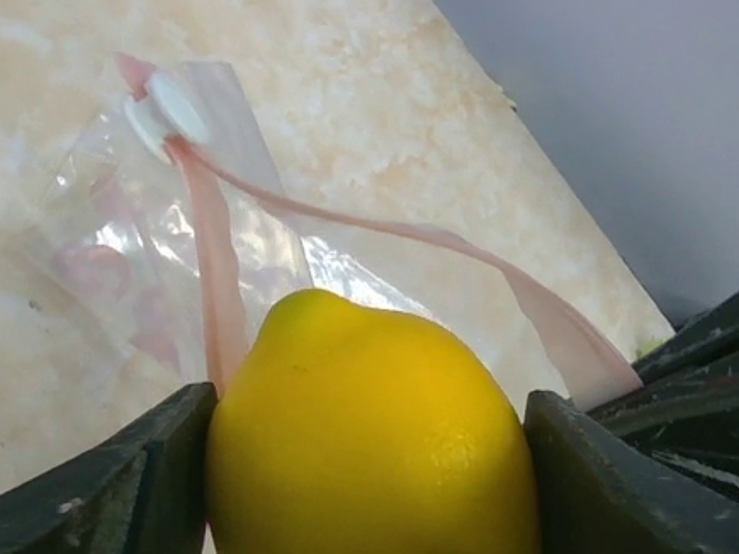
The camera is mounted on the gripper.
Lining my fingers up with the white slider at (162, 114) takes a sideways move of 10 cm to the left.
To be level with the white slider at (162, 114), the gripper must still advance 23 cm.
